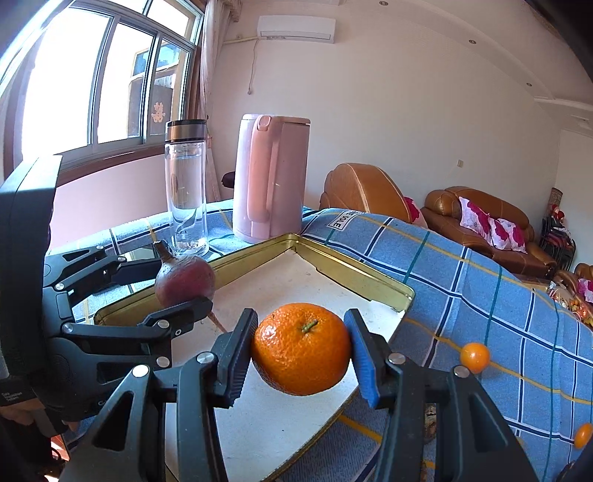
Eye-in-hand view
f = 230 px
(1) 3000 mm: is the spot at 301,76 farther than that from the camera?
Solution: No
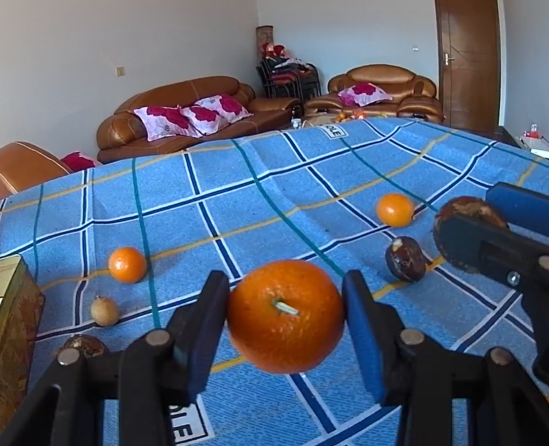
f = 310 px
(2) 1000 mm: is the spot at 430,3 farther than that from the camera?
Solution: Yes
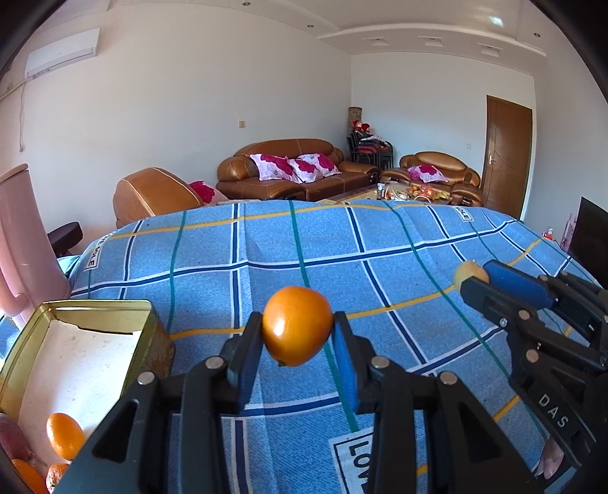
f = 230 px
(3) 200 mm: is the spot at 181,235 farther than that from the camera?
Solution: Yes
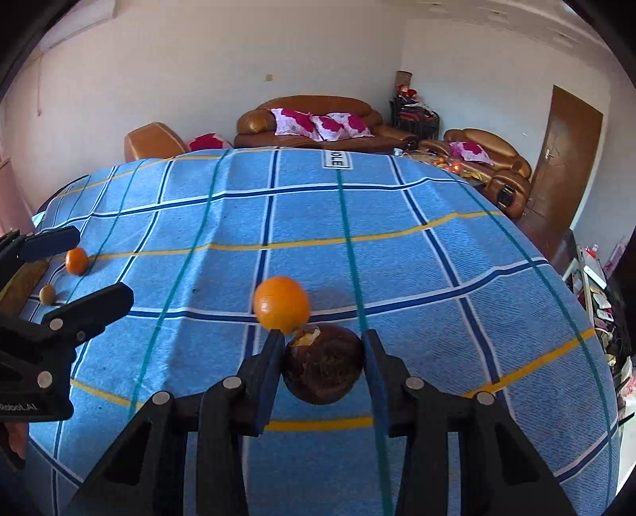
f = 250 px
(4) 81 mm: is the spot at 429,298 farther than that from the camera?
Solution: Yes
